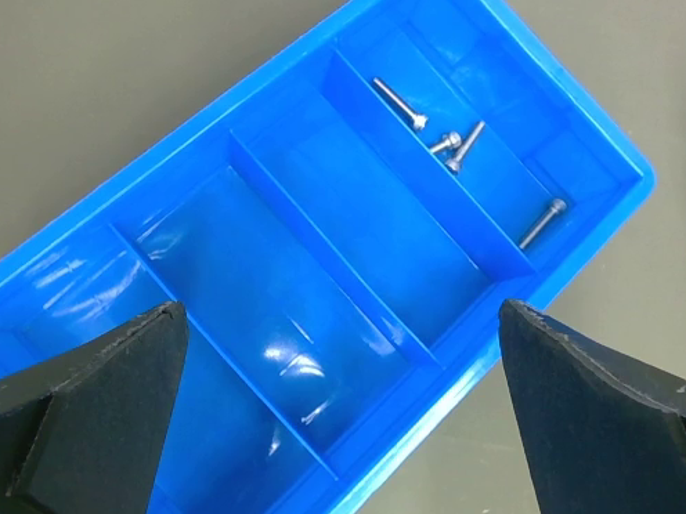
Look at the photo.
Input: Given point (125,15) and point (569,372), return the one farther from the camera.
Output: Point (125,15)
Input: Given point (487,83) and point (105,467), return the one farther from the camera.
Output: Point (487,83)
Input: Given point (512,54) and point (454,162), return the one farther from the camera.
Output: Point (454,162)
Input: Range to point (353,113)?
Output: 36.0cm
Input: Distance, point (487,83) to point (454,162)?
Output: 5.7cm
